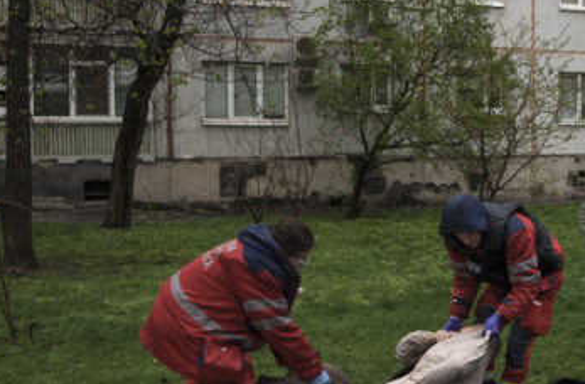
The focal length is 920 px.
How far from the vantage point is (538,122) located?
1851 cm

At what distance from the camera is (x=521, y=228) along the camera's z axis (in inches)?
202

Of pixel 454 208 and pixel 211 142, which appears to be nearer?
pixel 454 208

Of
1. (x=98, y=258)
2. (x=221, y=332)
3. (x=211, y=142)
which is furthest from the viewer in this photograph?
(x=211, y=142)

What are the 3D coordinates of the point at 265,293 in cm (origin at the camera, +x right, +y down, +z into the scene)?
(-13, 48, 430)

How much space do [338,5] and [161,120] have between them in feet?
15.4

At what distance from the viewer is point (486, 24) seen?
19.3 meters

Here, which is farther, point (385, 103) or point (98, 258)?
point (385, 103)

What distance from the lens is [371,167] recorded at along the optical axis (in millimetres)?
19886

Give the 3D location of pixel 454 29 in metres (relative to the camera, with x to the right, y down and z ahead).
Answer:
(3.32, -3.34, 18.77)

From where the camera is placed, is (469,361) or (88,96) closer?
(469,361)

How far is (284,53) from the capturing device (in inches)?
861

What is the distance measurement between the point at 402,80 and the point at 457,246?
14088 mm

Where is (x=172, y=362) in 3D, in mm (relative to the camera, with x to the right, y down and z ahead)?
(-582, 834, 4478)

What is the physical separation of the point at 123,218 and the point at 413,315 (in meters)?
9.17

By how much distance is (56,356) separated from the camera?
7818mm

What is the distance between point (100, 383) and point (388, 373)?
2.15 meters

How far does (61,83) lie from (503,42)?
11.0 m

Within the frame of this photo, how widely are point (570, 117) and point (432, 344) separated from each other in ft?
63.0

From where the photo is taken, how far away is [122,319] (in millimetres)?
9394

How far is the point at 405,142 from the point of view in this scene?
64.0ft

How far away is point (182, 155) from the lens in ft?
69.8

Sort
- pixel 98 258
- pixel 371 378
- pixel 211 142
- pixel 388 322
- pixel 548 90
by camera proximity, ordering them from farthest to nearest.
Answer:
1. pixel 211 142
2. pixel 548 90
3. pixel 98 258
4. pixel 388 322
5. pixel 371 378
